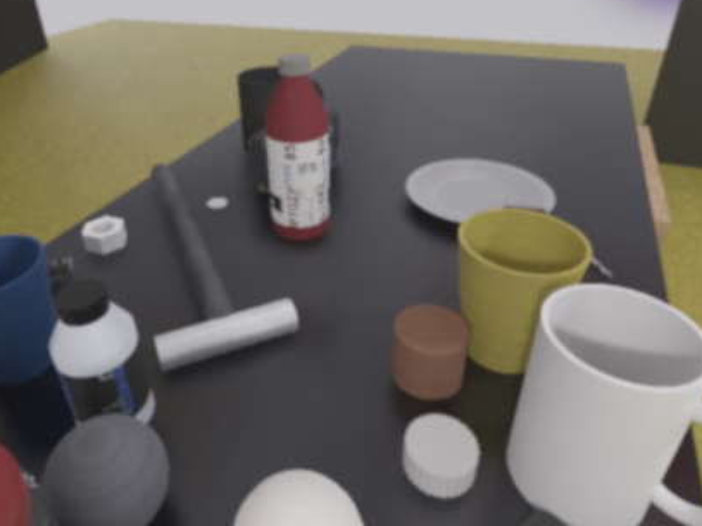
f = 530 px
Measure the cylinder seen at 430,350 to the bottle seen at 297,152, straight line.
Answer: 232 millimeters.
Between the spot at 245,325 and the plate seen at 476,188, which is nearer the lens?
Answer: The spot at 245,325.
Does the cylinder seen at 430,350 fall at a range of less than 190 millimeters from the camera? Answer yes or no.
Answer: No.
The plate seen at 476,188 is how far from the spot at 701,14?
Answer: 2085 millimeters.
